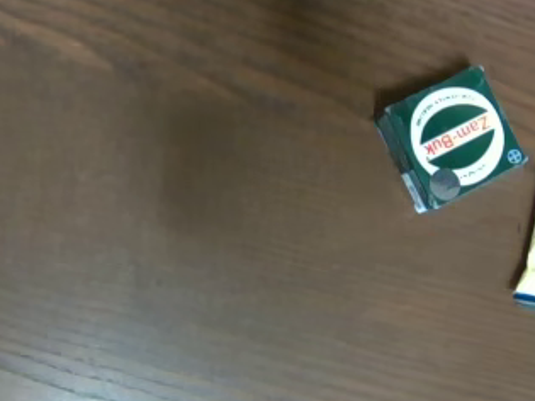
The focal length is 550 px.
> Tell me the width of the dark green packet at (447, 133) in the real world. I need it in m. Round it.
Best guess: 0.06 meters.
